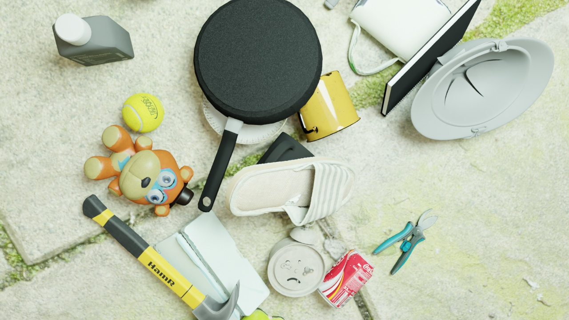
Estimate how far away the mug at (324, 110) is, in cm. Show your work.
Endpoints: (298, 118), (349, 95)
Physical size: about 9.5 cm
Size in the image = sqrt((349 - 298)^2 + (118 - 95)^2) = 56 px
Focal length: about 410 px
Distance from the camera = focal length * physical size / size in the image = 410 * 9.5 / 56 = 69.6 cm
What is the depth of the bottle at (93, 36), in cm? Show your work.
Endpoints: (55, 39), (131, 40)
Physical size: about 11.1 cm
Size in the image = sqrt((131 - 55)^2 + (40 - 39)^2) = 76 px
Distance from the camera = focal length * physical size / size in the image = 410 * 11.1 / 76 = 59.9 cm
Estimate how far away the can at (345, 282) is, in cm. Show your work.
Endpoints: (365, 258), (324, 299)
Physical size: about 10.7 cm
Size in the image = sqrt((365 - 324)^2 + (299 - 258)^2) = 58 px
Distance from the camera = focal length * physical size / size in the image = 410 * 10.7 / 58 = 75.6 cm
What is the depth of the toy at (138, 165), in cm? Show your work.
Endpoints: (102, 139), (193, 194)
Physical size: about 17.8 cm
Size in the image = sqrt((193 - 102)^2 + (194 - 139)^2) = 106 px
Distance from the camera = focal length * physical size / size in the image = 410 * 17.8 / 106 = 68.8 cm
